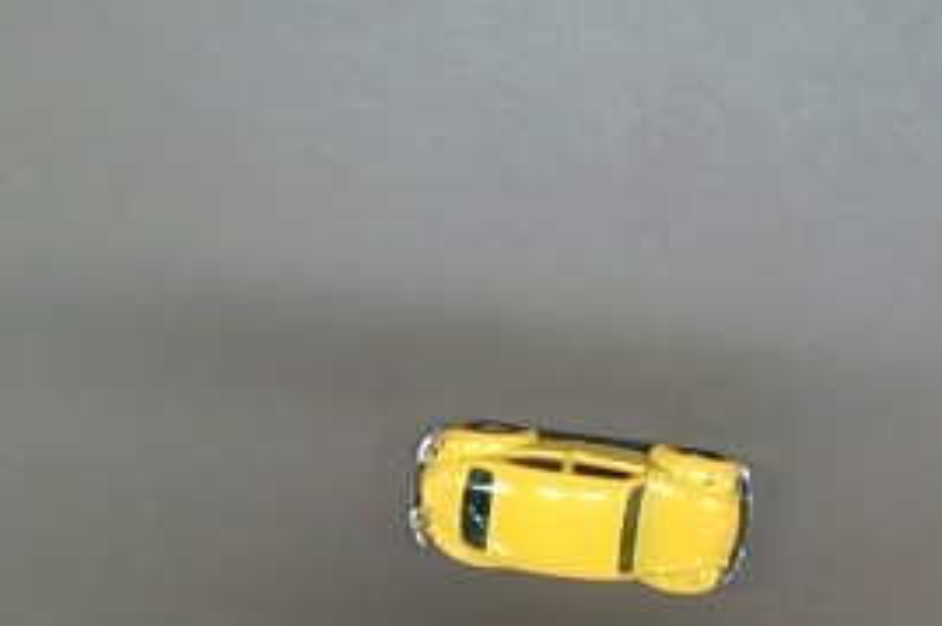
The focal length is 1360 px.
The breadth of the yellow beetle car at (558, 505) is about 5cm.
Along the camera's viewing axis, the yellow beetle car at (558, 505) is 43cm out.
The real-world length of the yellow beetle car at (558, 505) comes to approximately 11cm.
